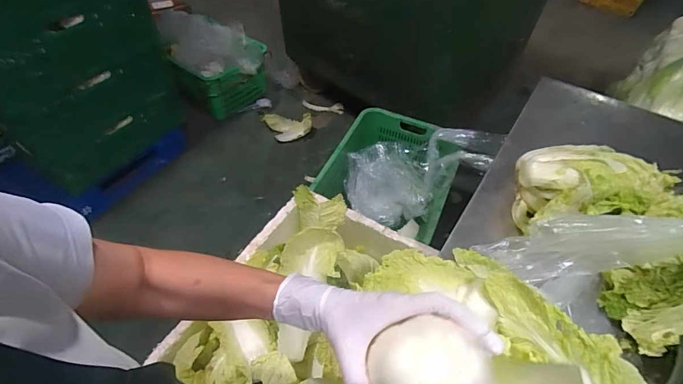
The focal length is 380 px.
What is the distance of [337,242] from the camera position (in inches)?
31.59

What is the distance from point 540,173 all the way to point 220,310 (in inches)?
21.53

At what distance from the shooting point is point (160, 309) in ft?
1.263

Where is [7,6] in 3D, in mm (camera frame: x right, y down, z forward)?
(-923, -511, 1016)

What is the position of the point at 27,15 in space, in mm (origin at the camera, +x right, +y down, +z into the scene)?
(-908, -511, 1067)

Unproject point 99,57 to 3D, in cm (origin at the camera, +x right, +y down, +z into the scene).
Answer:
(-84.6, -47.0, 130.0)

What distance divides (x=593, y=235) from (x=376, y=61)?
4.577ft

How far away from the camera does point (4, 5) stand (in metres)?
1.010

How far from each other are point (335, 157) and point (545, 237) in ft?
3.078

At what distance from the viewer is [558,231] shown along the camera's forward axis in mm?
569

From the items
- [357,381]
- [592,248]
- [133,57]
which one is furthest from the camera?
[133,57]

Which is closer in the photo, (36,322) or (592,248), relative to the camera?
(36,322)

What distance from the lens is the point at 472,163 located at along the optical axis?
1334 mm

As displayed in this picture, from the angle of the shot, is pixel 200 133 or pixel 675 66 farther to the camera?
pixel 200 133

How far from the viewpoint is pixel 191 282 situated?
1.232 ft

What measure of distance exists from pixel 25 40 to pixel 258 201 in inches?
36.64

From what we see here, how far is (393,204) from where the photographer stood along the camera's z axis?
1463 millimetres

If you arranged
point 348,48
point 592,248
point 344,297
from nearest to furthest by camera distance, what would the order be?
point 344,297 → point 592,248 → point 348,48

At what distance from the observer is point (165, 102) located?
160.6 centimetres

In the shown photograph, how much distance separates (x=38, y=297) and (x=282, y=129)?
5.627 ft

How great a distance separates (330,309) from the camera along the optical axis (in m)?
0.355

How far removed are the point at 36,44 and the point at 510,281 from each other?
140.9 centimetres
